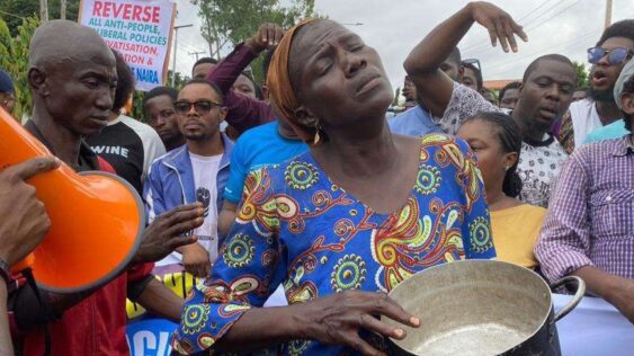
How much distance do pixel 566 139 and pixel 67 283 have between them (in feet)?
13.2

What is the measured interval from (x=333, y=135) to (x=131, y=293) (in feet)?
3.78

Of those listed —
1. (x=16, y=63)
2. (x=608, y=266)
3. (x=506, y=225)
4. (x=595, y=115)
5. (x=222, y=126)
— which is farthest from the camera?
(x=16, y=63)

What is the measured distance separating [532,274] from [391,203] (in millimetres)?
404

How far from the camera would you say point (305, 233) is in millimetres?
1725

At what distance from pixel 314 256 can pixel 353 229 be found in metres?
0.12

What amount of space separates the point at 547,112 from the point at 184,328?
9.63ft

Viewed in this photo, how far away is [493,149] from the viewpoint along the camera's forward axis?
3438 mm

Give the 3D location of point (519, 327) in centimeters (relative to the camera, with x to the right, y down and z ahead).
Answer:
(47, 35, 159)

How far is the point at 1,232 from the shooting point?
3.88 ft

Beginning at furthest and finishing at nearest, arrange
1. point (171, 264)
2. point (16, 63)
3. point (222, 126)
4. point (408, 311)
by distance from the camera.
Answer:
1. point (16, 63)
2. point (222, 126)
3. point (171, 264)
4. point (408, 311)

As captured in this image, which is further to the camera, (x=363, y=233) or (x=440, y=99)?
(x=440, y=99)

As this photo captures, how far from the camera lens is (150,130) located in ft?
15.2

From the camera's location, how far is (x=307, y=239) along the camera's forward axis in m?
1.72

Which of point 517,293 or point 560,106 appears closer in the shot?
point 517,293

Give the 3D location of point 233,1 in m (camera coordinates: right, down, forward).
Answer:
(-4.37, -9.24, 35.79)

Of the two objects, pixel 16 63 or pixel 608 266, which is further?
pixel 16 63

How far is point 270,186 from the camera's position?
178cm

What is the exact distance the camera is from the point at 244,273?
69.2 inches

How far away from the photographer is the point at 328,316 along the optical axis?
1.49 m

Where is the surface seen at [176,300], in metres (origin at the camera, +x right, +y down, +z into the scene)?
(-0.53, 0.46, 2.55)

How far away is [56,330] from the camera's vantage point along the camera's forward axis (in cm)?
210

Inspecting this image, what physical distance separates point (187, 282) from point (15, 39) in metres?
14.5
